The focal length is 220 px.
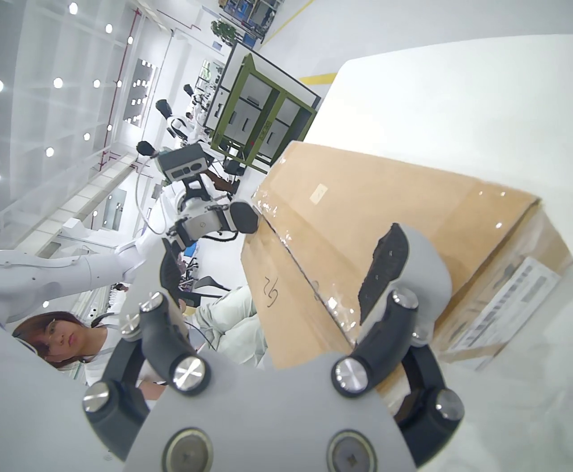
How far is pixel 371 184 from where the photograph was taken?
17.0 cm

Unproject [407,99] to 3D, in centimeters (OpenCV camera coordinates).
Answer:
(22.7, -22.1, 35.0)

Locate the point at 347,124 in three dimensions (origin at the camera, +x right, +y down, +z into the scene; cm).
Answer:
(16.3, -23.5, 48.1)

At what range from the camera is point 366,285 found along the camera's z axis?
89 mm

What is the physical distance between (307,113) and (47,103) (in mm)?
5148

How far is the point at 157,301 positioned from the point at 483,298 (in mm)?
153

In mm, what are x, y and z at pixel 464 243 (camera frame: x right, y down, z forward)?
(96, 8, 102)

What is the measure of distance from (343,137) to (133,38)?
7114 millimetres

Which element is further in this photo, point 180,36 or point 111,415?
point 180,36

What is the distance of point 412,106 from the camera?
339mm

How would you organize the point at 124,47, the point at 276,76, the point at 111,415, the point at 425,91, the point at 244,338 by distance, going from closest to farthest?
the point at 111,415
the point at 425,91
the point at 244,338
the point at 276,76
the point at 124,47

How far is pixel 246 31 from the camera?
4.519 meters

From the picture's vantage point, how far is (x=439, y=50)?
0.309 m

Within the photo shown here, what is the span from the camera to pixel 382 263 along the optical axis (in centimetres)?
8.6

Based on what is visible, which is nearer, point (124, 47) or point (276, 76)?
point (276, 76)

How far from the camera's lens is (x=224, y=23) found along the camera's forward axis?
14.631ft

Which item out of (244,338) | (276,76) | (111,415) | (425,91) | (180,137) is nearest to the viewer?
(111,415)

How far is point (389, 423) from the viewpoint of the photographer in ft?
0.150

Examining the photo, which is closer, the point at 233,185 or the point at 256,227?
the point at 256,227

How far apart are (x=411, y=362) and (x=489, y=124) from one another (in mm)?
316

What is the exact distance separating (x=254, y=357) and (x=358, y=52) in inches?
87.72

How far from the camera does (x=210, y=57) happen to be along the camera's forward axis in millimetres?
5108

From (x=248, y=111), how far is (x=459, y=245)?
2003mm
